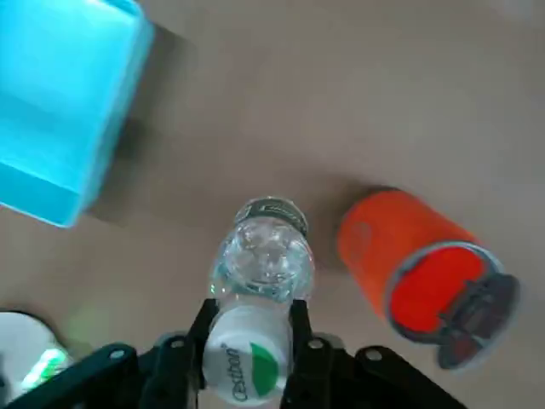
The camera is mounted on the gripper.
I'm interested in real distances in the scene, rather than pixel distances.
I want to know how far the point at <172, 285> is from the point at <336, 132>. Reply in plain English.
The point at <336, 132> lies at a distance from the point at <172, 285> of about 0.415 m.
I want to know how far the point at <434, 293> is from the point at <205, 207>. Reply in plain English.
The point at <205, 207> lies at a distance from the point at <434, 293> of about 0.392 m.
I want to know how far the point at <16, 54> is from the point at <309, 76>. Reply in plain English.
The point at <309, 76> lies at a distance from the point at <16, 54> of about 0.435 m.
